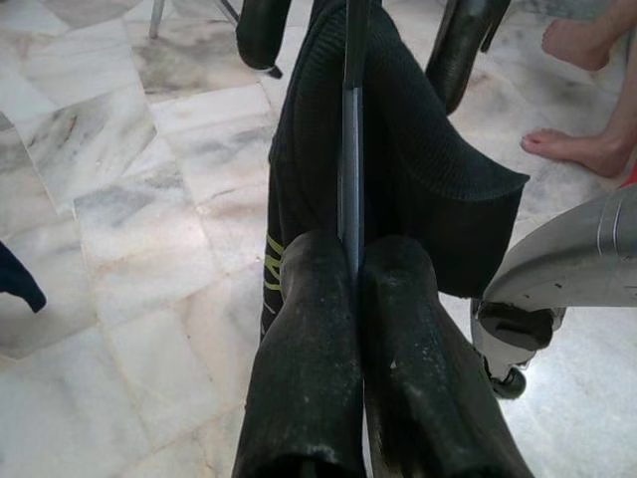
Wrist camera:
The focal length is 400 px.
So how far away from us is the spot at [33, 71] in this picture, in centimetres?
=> 112.5 centimetres
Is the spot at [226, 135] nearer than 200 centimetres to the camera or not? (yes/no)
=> yes
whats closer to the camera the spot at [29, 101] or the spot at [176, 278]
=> the spot at [176, 278]
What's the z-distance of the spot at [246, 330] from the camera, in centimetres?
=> 80.8 centimetres
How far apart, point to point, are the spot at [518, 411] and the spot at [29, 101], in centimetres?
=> 139.5 centimetres
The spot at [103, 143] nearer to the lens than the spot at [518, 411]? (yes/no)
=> no
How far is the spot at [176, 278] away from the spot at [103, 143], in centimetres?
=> 43.9 centimetres
